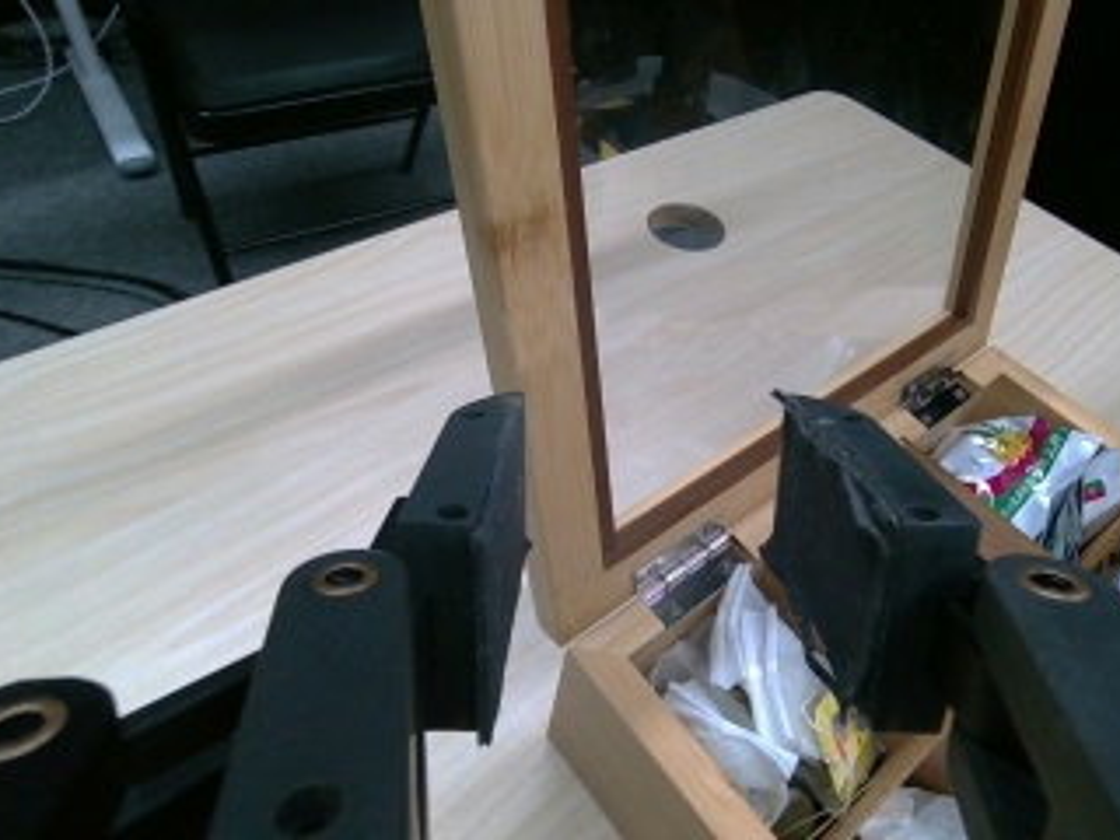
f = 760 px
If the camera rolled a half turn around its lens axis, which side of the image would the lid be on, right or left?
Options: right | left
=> left
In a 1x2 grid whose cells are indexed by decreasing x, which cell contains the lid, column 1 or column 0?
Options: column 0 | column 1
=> column 0
